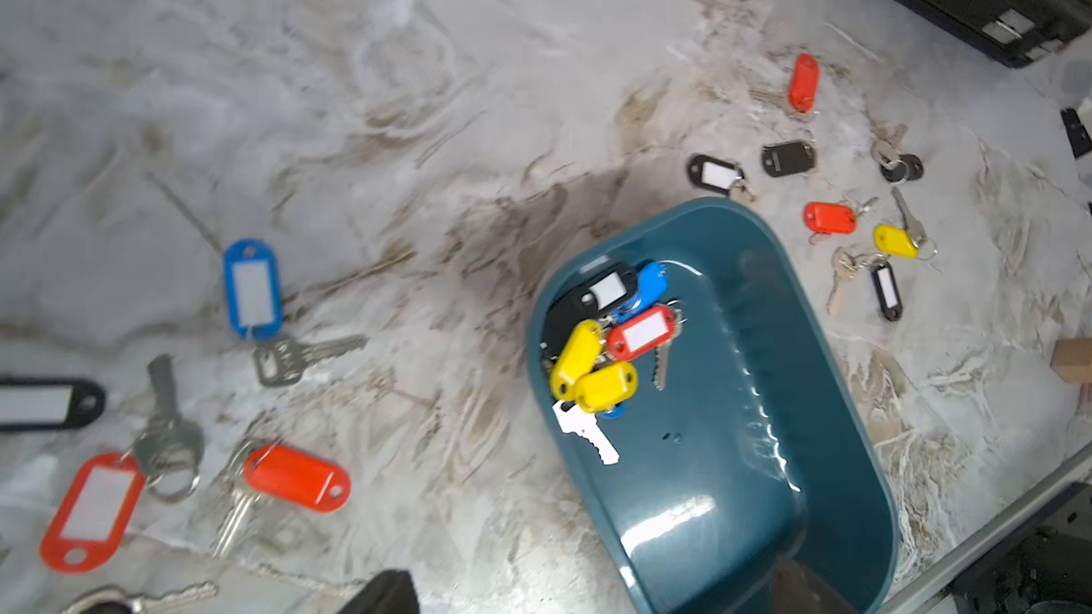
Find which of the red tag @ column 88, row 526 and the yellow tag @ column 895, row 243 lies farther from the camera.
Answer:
The yellow tag, by depth.
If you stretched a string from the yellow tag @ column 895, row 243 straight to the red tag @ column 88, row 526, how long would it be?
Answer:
That's roughly 52.0 cm.
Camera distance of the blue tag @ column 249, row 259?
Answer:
22.8 cm or so.
